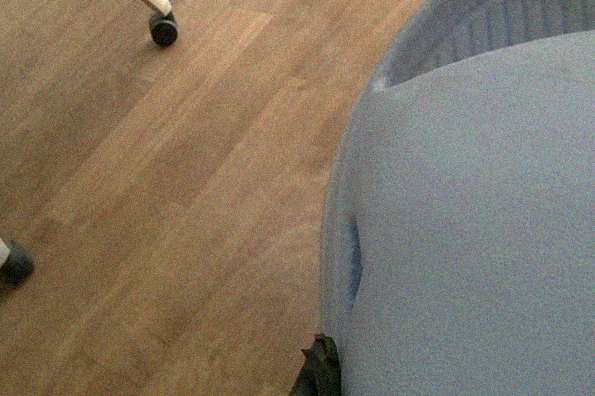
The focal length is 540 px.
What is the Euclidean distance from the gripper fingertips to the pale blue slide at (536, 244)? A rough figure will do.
5 cm

